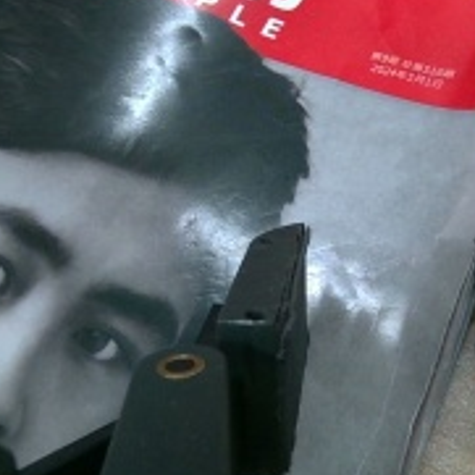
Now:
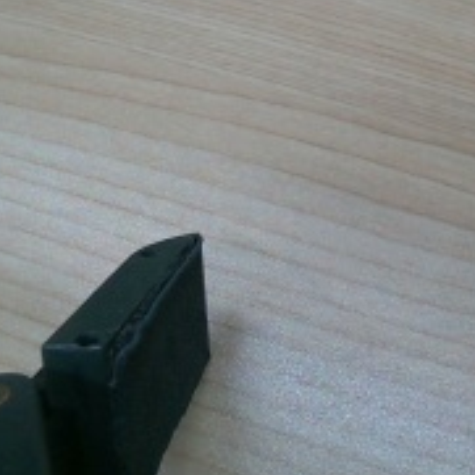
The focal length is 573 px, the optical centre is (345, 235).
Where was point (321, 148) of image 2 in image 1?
out of view
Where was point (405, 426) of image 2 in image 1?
out of view
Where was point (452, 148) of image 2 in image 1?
out of view
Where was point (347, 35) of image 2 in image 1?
out of view
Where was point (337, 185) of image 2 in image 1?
out of view
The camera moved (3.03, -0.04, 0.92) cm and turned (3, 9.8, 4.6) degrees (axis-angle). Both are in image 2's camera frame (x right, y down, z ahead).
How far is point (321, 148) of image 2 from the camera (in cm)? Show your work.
Match in image 1: out of view, so can't triangulate
Depth by eye ≈ 12.9 cm
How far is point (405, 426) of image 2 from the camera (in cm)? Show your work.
Match in image 1: out of view, so can't triangulate
Depth by eye ≈ 10.0 cm
